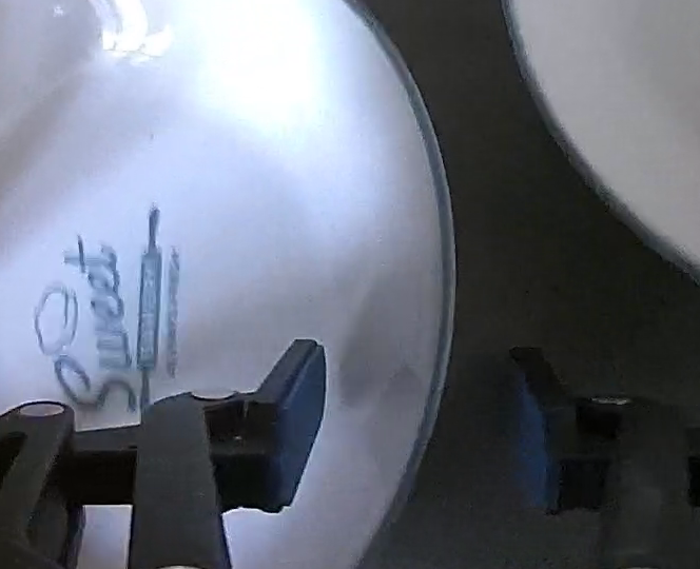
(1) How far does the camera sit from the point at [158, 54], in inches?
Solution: Approximately 8.2 inches.
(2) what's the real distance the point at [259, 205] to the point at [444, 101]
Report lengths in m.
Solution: I'd say 0.054 meters.
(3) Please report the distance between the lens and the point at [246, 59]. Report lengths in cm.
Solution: Approximately 19.3 centimeters.
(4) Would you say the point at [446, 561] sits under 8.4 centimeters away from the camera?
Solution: no
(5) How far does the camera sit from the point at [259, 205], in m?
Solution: Close to 0.195 meters.
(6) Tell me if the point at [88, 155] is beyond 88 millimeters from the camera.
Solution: yes
